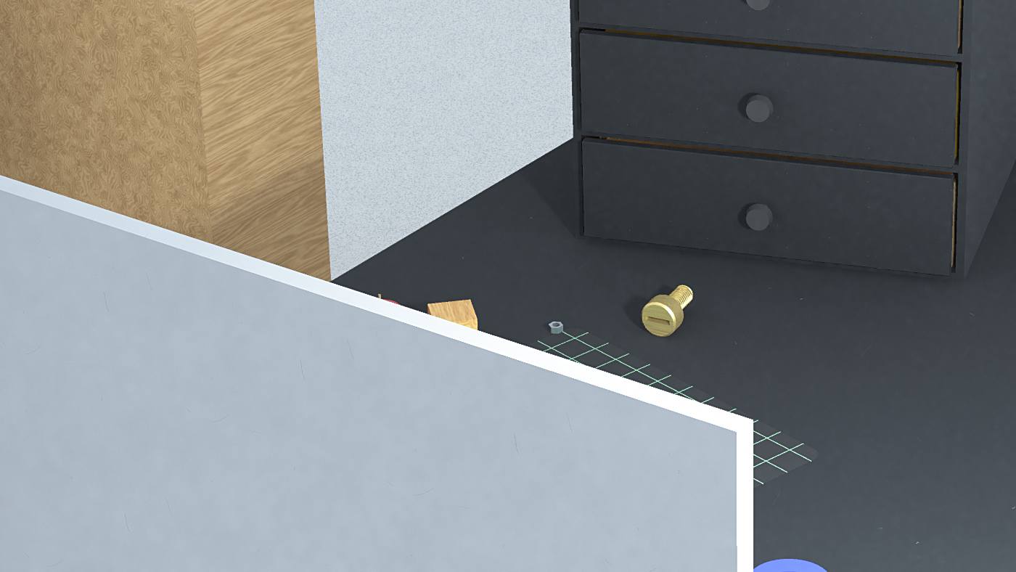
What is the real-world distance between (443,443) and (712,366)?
849mm

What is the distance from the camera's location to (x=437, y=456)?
2581 mm

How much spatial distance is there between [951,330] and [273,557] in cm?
94.6

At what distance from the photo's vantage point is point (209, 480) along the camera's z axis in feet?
9.037

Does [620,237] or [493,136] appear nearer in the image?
[620,237]

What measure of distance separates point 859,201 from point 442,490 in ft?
3.378

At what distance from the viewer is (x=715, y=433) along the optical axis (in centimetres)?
240.1

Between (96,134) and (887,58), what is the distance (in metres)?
1.336

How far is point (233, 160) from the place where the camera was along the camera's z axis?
436.0cm

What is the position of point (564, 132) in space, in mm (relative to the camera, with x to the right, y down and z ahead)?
(94, -257, 5804)

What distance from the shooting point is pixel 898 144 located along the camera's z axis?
3.468 metres

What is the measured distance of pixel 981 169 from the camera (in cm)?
355.9

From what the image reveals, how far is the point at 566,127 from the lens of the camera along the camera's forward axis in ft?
19.102

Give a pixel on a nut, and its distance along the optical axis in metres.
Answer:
(556, 327), 3.450 metres

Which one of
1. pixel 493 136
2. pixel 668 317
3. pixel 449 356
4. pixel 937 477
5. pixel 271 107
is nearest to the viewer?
pixel 449 356

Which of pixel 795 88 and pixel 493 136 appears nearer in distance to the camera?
pixel 795 88

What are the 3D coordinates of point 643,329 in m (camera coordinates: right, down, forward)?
(0.135, 0.044, 3.455)

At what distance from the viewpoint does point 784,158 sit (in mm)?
3523
